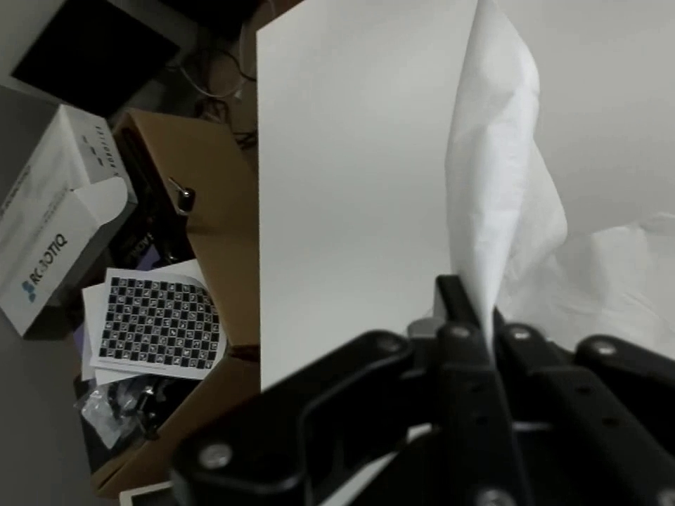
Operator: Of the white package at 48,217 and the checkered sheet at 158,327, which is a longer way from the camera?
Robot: The white package
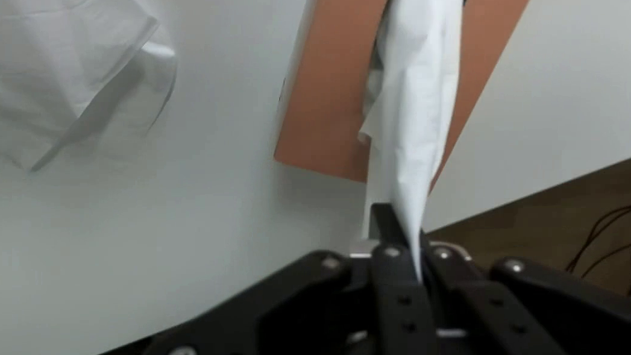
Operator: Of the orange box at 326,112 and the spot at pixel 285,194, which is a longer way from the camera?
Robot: The spot at pixel 285,194
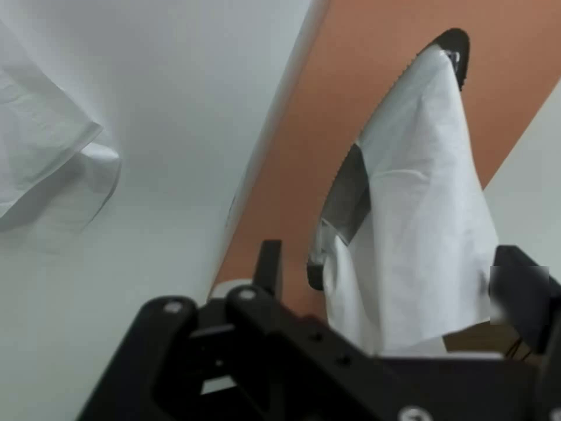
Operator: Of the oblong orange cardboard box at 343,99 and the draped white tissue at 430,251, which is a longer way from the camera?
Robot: The oblong orange cardboard box
